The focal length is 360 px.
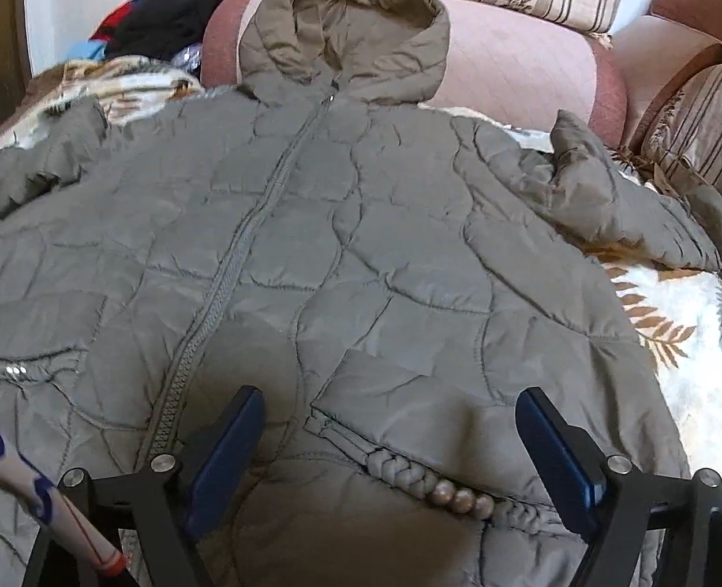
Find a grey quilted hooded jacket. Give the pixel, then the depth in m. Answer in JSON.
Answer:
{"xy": [339, 239], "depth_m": 0.224}

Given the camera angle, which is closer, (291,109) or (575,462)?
(575,462)

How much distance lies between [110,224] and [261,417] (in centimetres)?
19.6

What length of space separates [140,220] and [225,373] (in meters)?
0.14

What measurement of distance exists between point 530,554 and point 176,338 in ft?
0.62

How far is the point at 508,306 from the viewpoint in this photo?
193mm

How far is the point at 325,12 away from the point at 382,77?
0.16 meters

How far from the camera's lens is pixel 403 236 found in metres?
0.23

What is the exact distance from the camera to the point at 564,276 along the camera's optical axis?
21.0cm

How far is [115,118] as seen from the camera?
410mm

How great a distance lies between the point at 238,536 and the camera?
102mm

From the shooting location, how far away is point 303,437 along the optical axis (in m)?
0.14

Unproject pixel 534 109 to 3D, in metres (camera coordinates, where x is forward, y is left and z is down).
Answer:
(0.488, -0.287, -0.313)

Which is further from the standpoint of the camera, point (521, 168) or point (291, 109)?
point (291, 109)

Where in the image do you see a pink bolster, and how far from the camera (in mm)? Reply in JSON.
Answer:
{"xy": [513, 62], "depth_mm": 448}

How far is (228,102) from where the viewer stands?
372mm

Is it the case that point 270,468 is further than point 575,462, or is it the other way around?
point 270,468

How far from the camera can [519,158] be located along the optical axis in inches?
12.50

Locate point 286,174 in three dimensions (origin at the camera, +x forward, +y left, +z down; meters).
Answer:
(0.277, 0.063, -0.098)
